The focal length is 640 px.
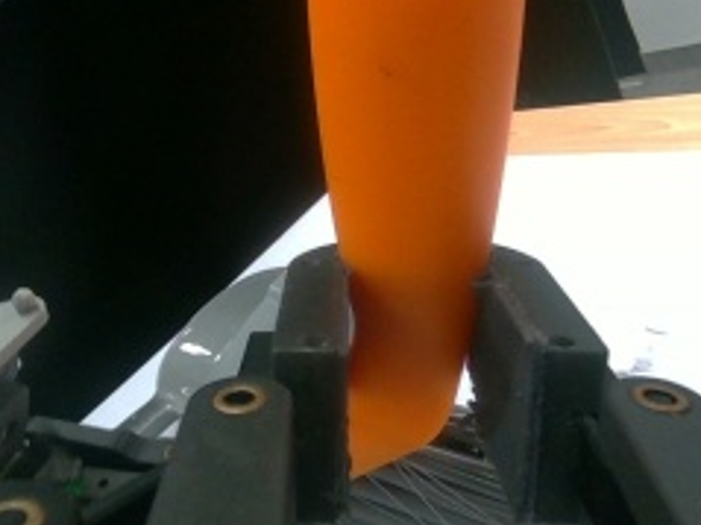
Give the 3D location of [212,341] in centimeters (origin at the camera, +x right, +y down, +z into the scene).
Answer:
(-10.9, 6.3, 50.9)

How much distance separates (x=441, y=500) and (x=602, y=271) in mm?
151

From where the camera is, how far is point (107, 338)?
0.779m

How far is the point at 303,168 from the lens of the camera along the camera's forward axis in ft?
2.930

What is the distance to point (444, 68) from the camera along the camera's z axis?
78mm

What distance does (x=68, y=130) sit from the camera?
2.414ft

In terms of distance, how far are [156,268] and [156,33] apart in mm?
288

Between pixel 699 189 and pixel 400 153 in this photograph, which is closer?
pixel 400 153

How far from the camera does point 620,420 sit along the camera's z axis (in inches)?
2.68

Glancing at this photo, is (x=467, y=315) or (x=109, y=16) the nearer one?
(x=467, y=315)

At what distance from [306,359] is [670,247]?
303 mm

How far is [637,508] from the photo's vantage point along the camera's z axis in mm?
61

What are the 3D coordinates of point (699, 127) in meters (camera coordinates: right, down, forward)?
(0.236, -0.091, 0.428)

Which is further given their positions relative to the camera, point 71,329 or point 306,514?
point 71,329

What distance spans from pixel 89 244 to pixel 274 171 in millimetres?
257

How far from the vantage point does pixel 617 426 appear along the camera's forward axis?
2.68 inches

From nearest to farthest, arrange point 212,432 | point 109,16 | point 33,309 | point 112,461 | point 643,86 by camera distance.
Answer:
point 212,432, point 33,309, point 112,461, point 109,16, point 643,86

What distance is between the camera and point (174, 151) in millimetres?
803

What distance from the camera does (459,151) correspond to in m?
0.083

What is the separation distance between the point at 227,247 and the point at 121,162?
0.560ft

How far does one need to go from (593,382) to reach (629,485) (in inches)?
0.55

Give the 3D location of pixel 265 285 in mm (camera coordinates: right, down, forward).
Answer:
(-71, 20, 536)

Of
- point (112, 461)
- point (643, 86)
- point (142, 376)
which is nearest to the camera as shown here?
point (112, 461)
